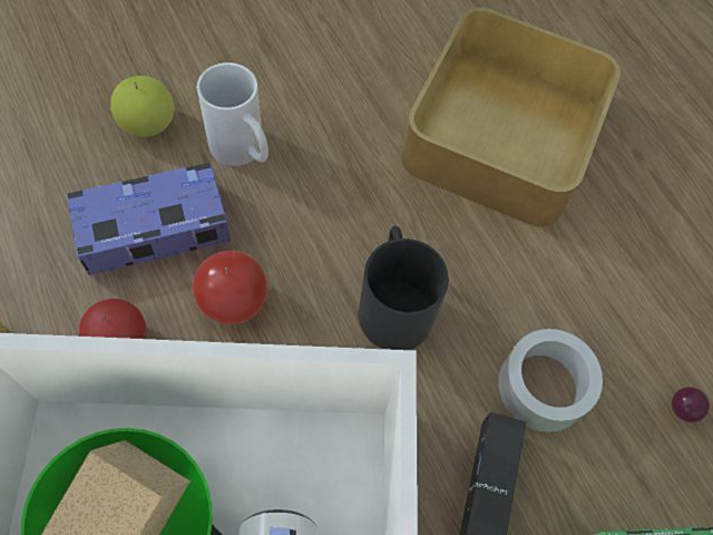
How far away does the mug located at (401,289) sit from the point where this was shot?
Around 0.890 m.

How far away does the point at (422,323) sit from the point where this was shot?
Around 0.795 m.

How far away does the ball located at (690,405) sit from the point where this was shot?
Around 0.810 m.

How far away does the point at (497,95) sit from the point where this was shot?
Around 1.032 m.

How far away does the bin located at (509,116) sit from the point where this was shot?
Around 1.016 m.

How far away does the point at (360,466) sit from the point where this was shot?
Around 0.795 m.

Taking 2 m as the threshold, is the point at (167,246) beyond it from the camera? Return a boolean.
False

